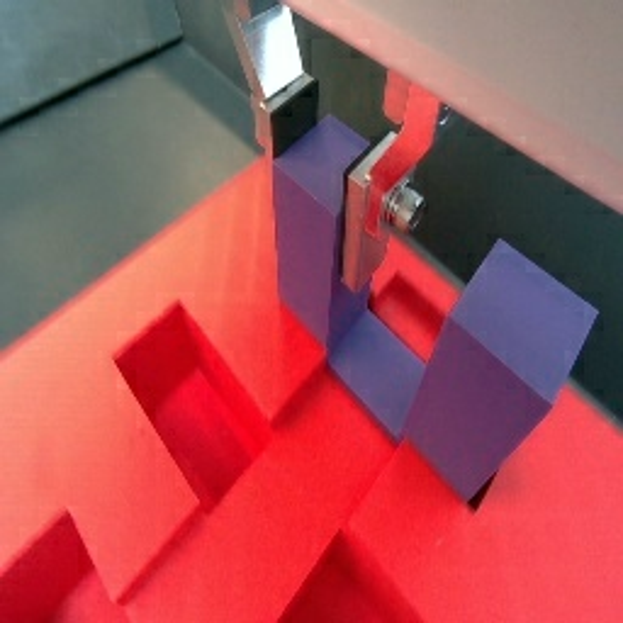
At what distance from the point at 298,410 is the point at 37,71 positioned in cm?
32.9

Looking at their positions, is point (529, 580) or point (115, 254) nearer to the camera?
point (529, 580)

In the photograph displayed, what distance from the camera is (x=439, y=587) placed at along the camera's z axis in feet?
0.41

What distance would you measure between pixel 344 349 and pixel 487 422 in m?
0.07

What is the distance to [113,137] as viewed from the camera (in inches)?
12.18

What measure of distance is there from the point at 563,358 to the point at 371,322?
9.1cm

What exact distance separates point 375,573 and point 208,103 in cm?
31.0

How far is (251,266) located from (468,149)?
0.14m

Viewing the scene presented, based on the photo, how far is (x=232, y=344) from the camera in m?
0.17

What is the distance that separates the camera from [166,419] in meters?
0.20

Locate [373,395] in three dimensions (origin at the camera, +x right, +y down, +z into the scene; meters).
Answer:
(0.030, 0.028, 0.167)

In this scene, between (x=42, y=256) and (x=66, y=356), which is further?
(x=42, y=256)

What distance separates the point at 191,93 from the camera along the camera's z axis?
13.45 inches

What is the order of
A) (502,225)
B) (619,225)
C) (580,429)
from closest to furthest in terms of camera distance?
1. (580,429)
2. (619,225)
3. (502,225)

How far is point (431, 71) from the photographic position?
70mm

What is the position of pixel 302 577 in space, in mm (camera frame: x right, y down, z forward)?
(-1, 71, 134)

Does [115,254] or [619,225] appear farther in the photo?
[115,254]

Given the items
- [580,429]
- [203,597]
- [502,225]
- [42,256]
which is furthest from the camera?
[42,256]

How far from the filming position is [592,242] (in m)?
0.20

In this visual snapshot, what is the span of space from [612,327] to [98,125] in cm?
37.9

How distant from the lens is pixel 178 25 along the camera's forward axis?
0.38 metres

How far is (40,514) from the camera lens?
13.1cm

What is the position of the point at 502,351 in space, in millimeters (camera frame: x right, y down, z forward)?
(55, 8, 104)
